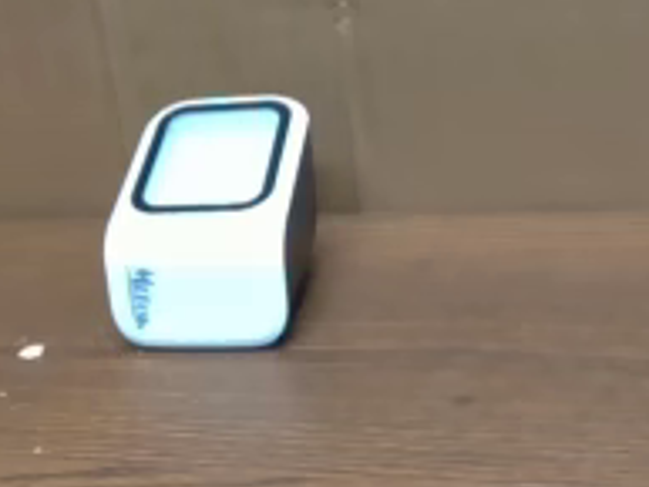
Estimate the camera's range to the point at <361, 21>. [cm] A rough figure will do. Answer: 62 centimeters
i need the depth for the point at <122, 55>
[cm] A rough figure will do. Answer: 67 centimeters
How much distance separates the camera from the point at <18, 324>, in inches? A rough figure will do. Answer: 23 inches
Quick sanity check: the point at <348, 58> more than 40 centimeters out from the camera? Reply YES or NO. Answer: YES
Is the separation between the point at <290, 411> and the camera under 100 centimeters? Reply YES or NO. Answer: YES
